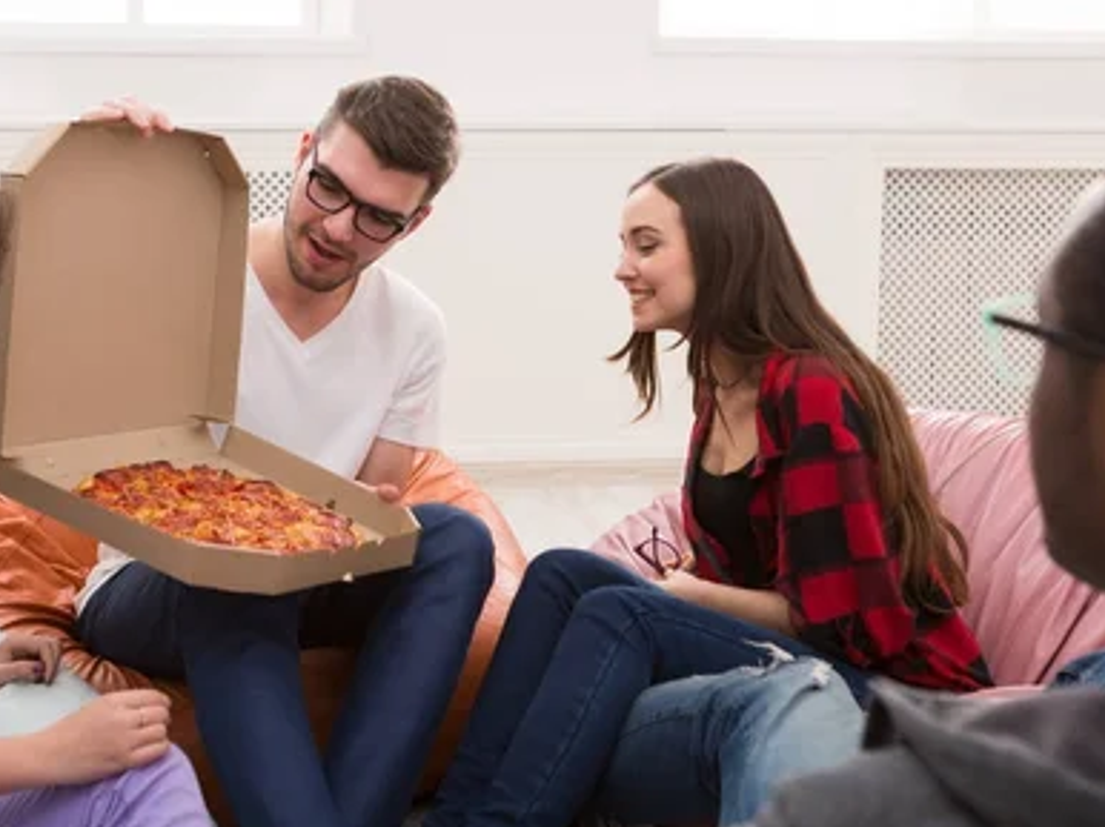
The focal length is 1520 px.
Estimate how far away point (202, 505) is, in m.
1.795
